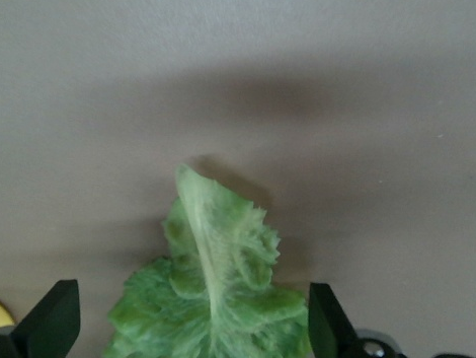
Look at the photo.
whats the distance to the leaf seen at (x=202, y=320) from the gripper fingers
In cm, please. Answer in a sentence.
From the end effector fingertips to the leaf seen at (x=202, y=320) it is 6.2 centimetres.
